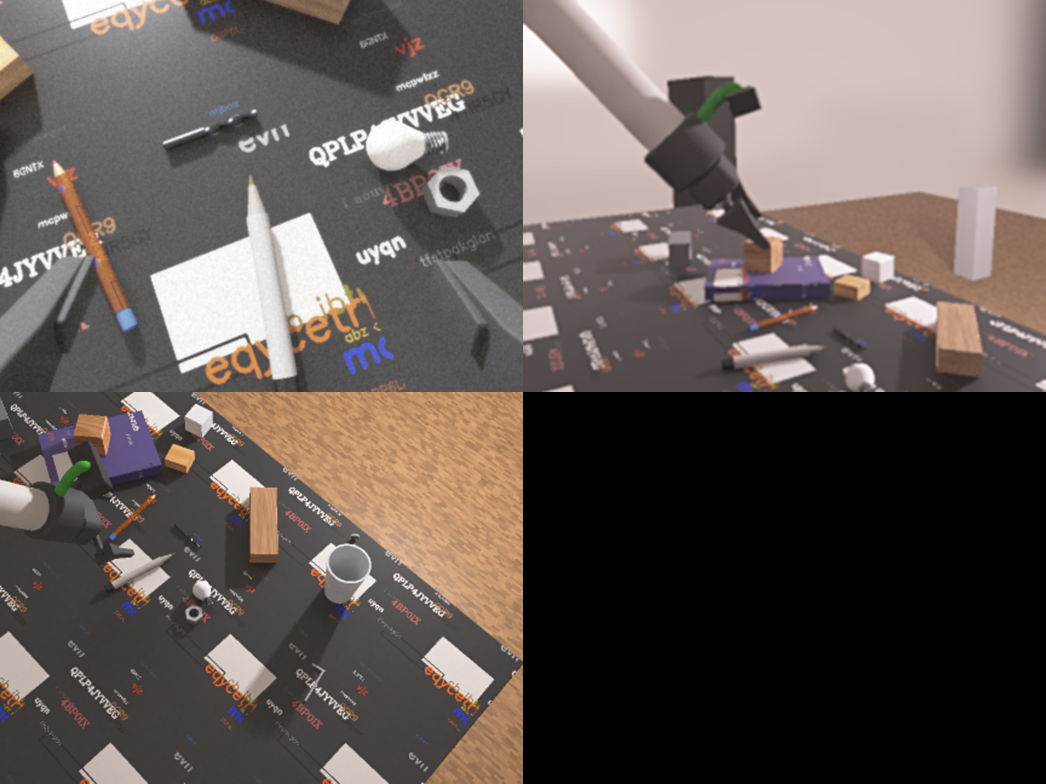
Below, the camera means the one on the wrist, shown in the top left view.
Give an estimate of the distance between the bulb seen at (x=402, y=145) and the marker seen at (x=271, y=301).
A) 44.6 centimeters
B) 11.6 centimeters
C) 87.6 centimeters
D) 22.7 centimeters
B
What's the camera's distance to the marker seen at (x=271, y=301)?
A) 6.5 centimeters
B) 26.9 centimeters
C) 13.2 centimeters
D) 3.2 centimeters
B
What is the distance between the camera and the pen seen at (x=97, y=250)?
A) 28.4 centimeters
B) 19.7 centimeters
A
